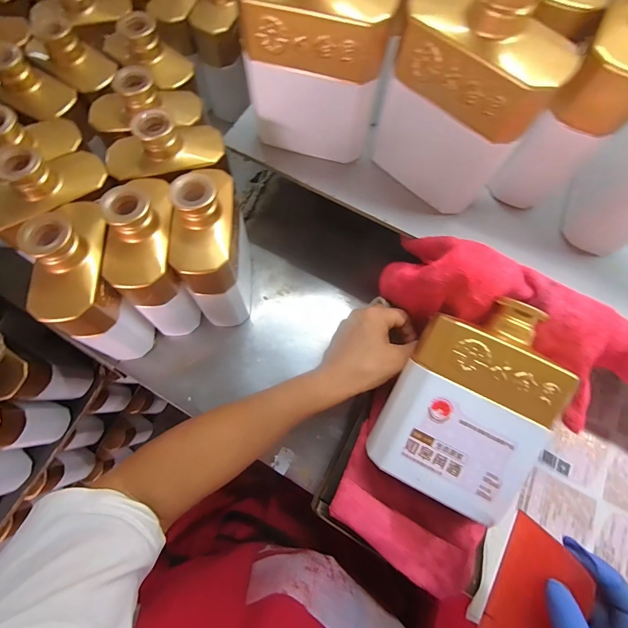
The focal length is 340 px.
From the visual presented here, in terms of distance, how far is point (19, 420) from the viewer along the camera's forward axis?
420 millimetres

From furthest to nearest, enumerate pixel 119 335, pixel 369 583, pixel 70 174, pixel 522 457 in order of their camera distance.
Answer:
pixel 369 583 → pixel 119 335 → pixel 70 174 → pixel 522 457

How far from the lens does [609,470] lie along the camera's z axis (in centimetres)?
37.9

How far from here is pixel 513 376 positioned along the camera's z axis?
10.20 inches

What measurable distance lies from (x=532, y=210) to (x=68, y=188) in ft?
1.44

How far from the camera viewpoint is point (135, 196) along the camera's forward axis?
258 mm

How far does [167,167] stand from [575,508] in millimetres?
529

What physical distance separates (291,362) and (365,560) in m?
0.27

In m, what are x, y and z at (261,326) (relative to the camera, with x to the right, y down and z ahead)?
(-0.065, 0.013, 0.401)

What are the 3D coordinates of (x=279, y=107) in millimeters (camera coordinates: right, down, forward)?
(-32, -189, 296)

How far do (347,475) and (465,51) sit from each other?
332mm

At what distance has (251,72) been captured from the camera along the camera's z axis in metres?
0.27

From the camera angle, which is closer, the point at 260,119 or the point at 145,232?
the point at 145,232

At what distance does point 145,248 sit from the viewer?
277 millimetres

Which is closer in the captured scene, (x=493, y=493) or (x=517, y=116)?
(x=517, y=116)

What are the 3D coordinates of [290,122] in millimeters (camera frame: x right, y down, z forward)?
(-23, -182, 309)

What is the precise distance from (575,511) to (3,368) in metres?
0.64

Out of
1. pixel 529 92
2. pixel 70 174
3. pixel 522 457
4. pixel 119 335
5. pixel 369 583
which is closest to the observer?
pixel 529 92

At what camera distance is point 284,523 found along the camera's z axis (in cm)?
39.9

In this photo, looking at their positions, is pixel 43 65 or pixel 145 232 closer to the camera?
pixel 145 232

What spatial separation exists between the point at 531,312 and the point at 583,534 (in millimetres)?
256

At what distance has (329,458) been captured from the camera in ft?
1.19

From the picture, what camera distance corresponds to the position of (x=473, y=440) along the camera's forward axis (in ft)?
0.88
